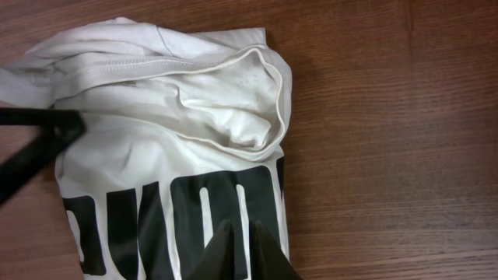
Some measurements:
To point right at the white cloth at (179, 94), I need to shift 5.8 cm left and 1.6 cm up.
In the pointing direction, the distance still to close between the jaws and the white cloth is 14.1 cm.
